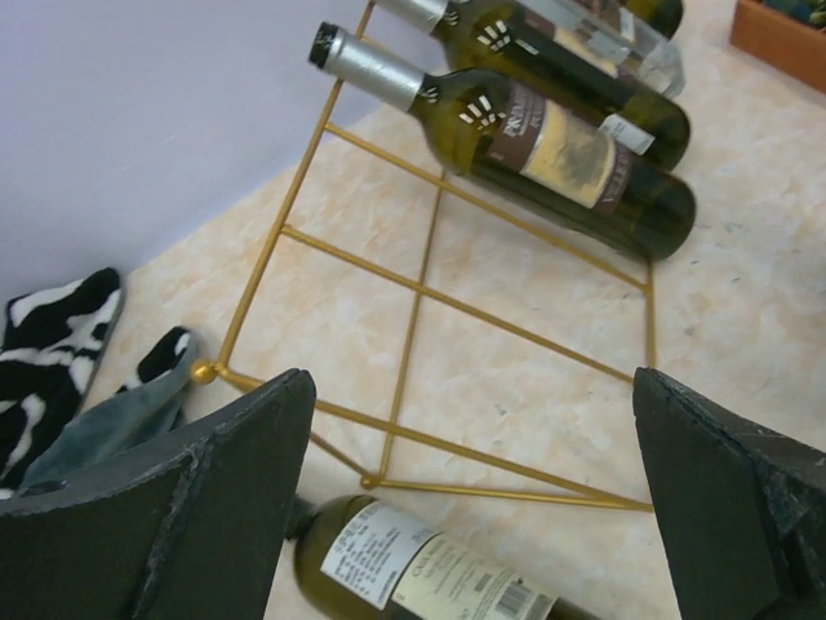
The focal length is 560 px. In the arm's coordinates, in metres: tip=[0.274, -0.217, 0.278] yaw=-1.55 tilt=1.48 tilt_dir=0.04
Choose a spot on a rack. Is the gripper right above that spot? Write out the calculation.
Rack: pixel (213, 368)
Spot straight below the gripper: (564, 564)
Offset right in the picture ~ -0.133 m
Offset up in the picture ~ 0.052 m
Picture right, in the arm's axes = (cos(yaw), sin(yaw)) = (cos(-1.55), sin(-1.55)) = (0.021, -1.000)
Picture up, in the arm's axes = (-sin(yaw), cos(yaw)) = (1.000, 0.021)
Move = offset right * picture right + offset up * picture up = -0.133 * (0.021, -1.000) + 0.052 * (1.000, 0.021) = (0.049, 0.134) m
Goal = tip + move = (0.274, -0.217) + (0.049, 0.134) = (0.323, -0.083) m
Length of the move = sqrt(0.049**2 + 0.134**2) = 0.143 m
Lined up (within 0.02 m)? 0.143 >= 0.02, so no
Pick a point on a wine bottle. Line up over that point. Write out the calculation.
Wine bottle: pixel (494, 35)
Spot straight below the gripper: (564, 564)
Offset right in the picture ~ -0.003 m
Offset up in the picture ~ 0.322 m
Picture right, in the arm's axes = (cos(yaw), sin(yaw)) = (cos(-1.55), sin(-1.55)) = (0.021, -1.000)
Picture up, in the arm's axes = (-sin(yaw), cos(yaw)) = (1.000, 0.021)
Move = offset right * picture right + offset up * picture up = -0.003 * (0.021, -1.000) + 0.322 * (1.000, 0.021) = (0.322, 0.010) m
Goal = tip + move = (0.274, -0.217) + (0.322, 0.010) = (0.596, -0.207) m
Length of the move = sqrt(0.322**2 + 0.010**2) = 0.322 m
Lined up before moving (within 0.02 m)? 0.322 >= 0.02, so no
